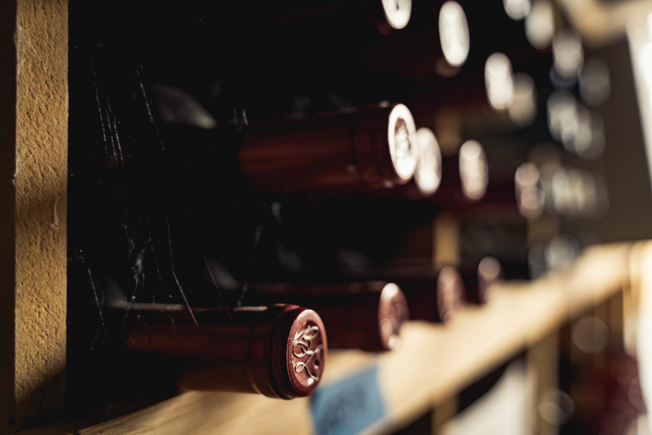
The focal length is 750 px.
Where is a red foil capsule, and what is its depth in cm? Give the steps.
Pixel: (238, 347)
Endpoints: (128, 333), (324, 359)
Size in the image = √((324 - 128)² + (359 - 333)²) = 198 px
True size ≈ 6.2 cm
Depth = focal length · true size / size in the image = 750 · 6.2 / 198 = 23.5 cm
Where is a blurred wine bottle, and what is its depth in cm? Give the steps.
Pixel: (332, 151)
Endpoints: (240, 160), (416, 141)
Size in the image = √((416 - 240)² + (160 - 141)²) = 177 px
True size ≈ 6.1 cm
Depth = focal length · true size / size in the image = 750 · 6.1 / 177 = 25.8 cm
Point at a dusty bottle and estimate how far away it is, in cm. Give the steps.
Pixel: (347, 310)
Endpoints: (249, 288), (401, 323)
Size in the image = √((401 - 249)² + (323 - 288)²) = 156 px
True size ≈ 6.3 cm
Depth = focal length · true size / size in the image = 750 · 6.3 / 156 = 30.3 cm
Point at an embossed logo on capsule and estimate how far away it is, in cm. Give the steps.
Pixel: (306, 349)
Endpoints: (307, 327), (308, 375)
Size in the image = √((308 - 307)² + (375 - 327)²) = 48 px
True size ≈ 1.5 cm
Depth = focal length · true size / size in the image = 750 · 1.5 / 48 = 23.4 cm
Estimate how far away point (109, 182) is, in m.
0.244
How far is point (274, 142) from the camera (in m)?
0.262
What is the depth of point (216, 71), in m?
0.285
